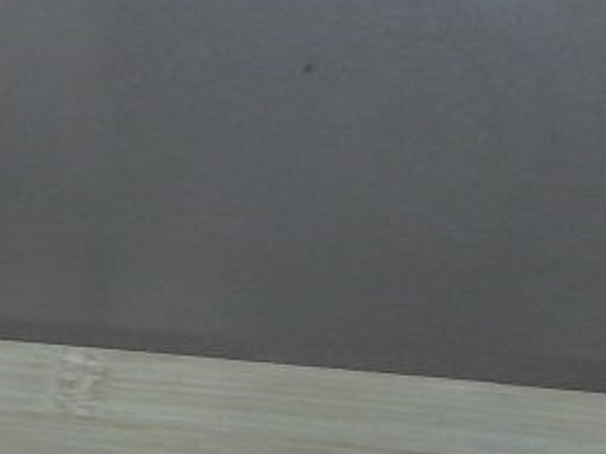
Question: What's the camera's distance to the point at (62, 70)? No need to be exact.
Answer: 321 mm

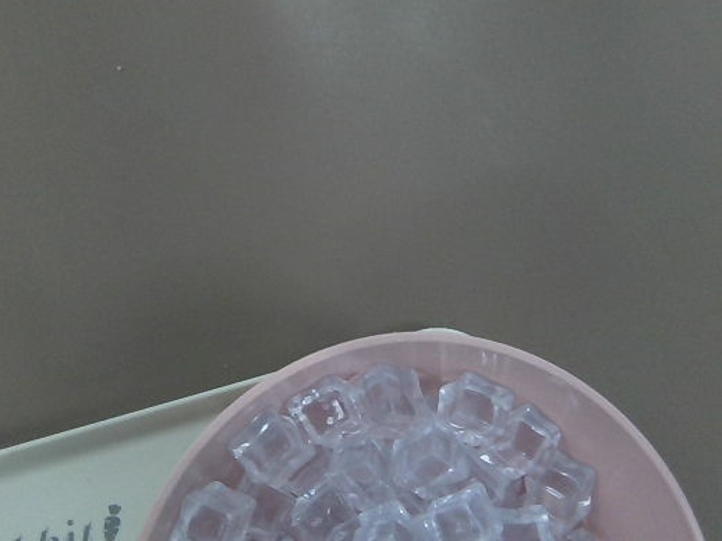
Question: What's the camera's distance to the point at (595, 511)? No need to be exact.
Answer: 265 mm

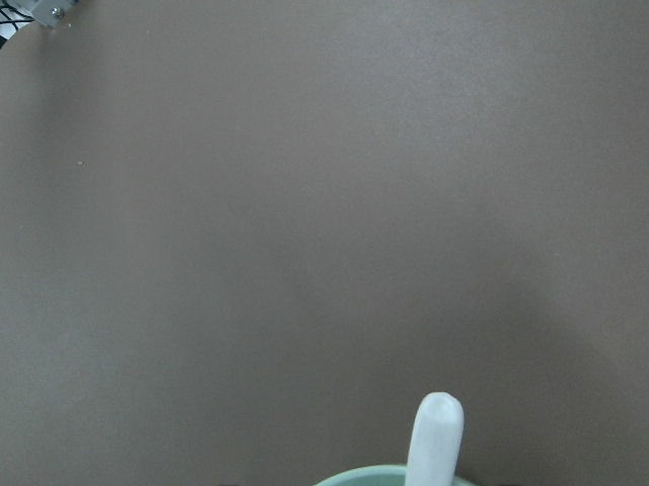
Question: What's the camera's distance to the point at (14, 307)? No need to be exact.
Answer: 352 mm

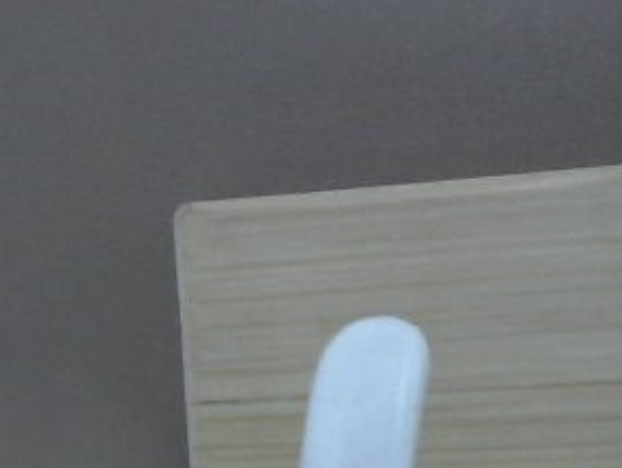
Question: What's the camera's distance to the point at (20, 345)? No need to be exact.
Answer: 227 mm

